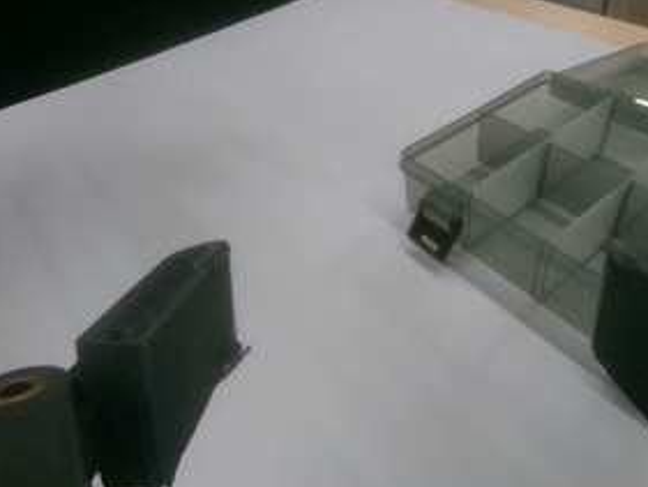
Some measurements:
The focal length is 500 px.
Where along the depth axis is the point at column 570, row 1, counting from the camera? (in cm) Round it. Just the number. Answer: 183
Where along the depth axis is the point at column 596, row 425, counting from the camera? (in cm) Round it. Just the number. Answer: 19
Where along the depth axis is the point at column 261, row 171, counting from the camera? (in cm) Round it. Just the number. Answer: 35
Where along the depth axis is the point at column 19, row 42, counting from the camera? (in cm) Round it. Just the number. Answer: 63
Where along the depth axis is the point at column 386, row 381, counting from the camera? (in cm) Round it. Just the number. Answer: 22
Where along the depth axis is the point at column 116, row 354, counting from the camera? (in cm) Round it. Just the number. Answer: 6
